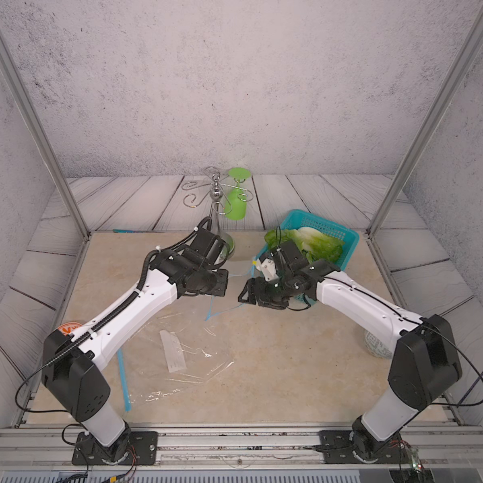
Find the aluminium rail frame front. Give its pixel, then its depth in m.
(481, 461), 0.726 m
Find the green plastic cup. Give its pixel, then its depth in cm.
(235, 203), 108.3 cm
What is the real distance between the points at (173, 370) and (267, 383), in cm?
26.7
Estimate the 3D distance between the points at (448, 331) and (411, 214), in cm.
69.4
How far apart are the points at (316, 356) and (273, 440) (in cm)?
26.7
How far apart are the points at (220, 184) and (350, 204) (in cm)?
55.6
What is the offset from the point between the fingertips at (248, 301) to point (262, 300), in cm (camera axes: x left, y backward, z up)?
-2.2, 10.6, 2.0
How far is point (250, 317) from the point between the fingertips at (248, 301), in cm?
14.9
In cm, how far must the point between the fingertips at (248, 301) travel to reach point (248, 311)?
16.1
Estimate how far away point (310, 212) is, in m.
1.213
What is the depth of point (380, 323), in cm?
50.1
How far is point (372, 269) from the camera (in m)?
1.116
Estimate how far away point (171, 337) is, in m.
0.924
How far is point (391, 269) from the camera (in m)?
1.156
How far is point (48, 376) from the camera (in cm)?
46.3
